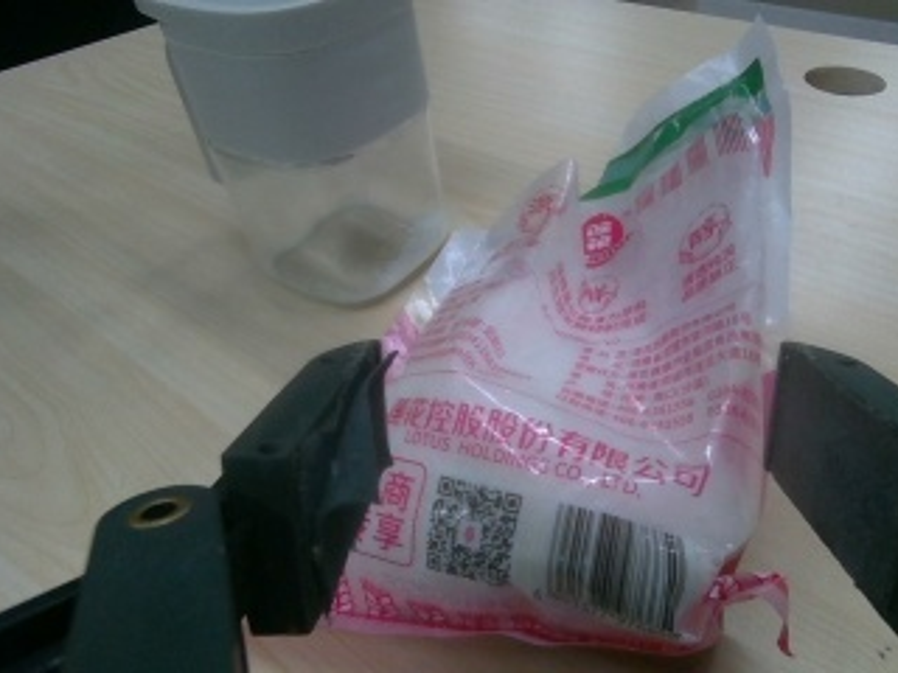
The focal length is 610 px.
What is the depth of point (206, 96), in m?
0.199
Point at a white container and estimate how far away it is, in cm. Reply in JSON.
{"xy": [296, 71], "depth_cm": 18.3}
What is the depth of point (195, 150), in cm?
36.0
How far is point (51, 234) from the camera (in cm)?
30.3
